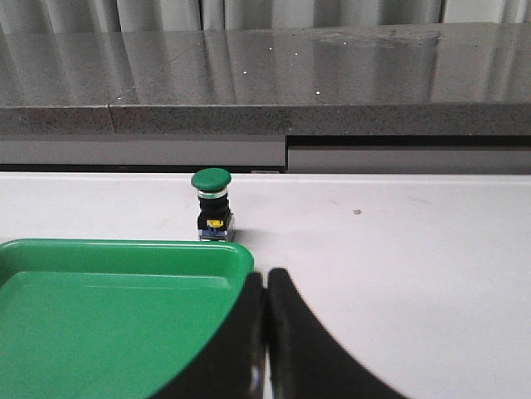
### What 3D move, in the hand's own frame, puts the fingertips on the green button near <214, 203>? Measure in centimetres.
5.1 to the left, 7.7 down, 26.0 forward

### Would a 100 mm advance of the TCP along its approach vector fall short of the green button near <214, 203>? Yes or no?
Yes.

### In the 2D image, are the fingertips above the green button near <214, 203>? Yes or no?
No.

